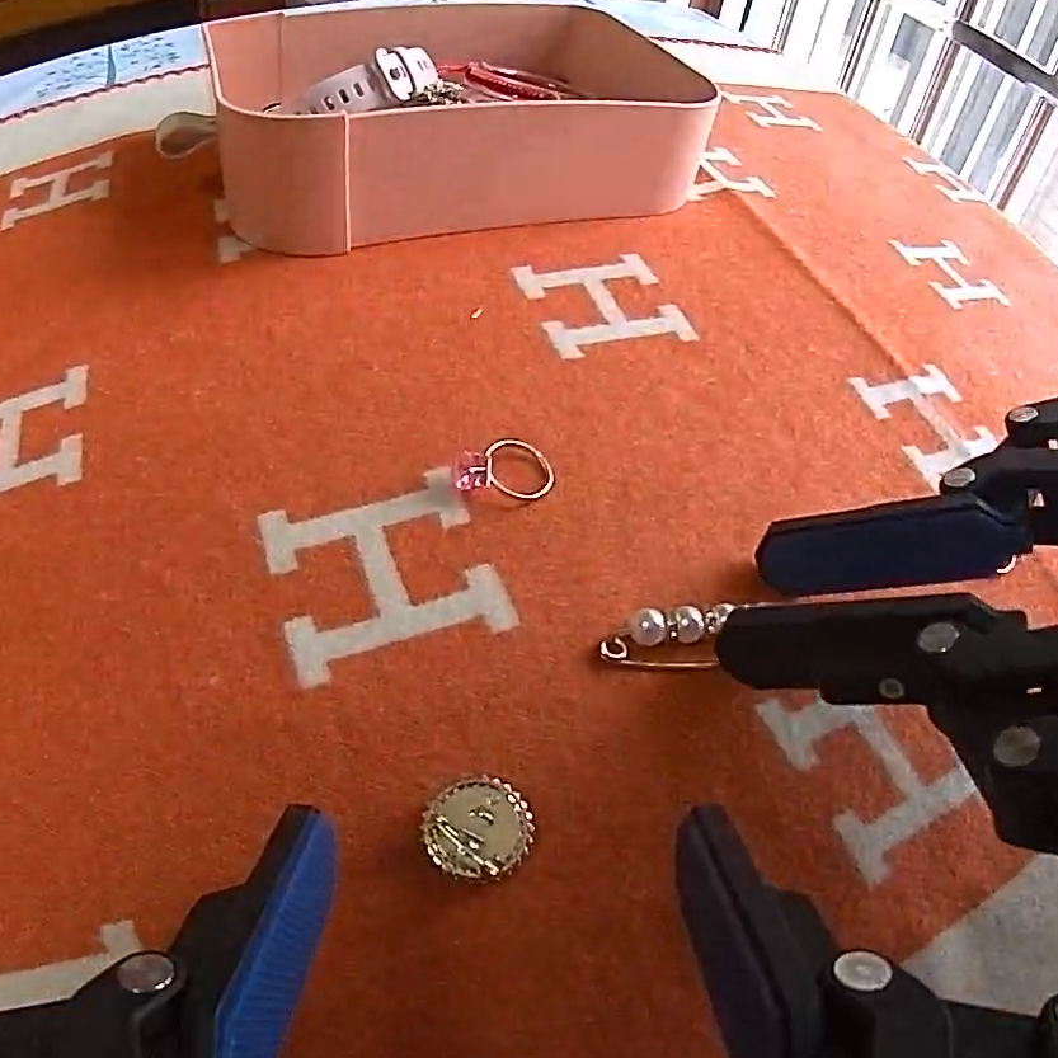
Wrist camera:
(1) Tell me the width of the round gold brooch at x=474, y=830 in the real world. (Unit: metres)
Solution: 0.020 m
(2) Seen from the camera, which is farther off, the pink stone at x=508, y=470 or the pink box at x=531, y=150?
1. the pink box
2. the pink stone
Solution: 1
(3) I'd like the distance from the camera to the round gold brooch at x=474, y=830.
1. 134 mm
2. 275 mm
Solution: 1
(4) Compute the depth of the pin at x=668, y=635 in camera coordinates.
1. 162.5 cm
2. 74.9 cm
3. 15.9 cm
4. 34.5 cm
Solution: 3
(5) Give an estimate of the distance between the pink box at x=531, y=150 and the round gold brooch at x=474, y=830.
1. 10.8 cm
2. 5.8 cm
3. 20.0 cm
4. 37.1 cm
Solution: 3
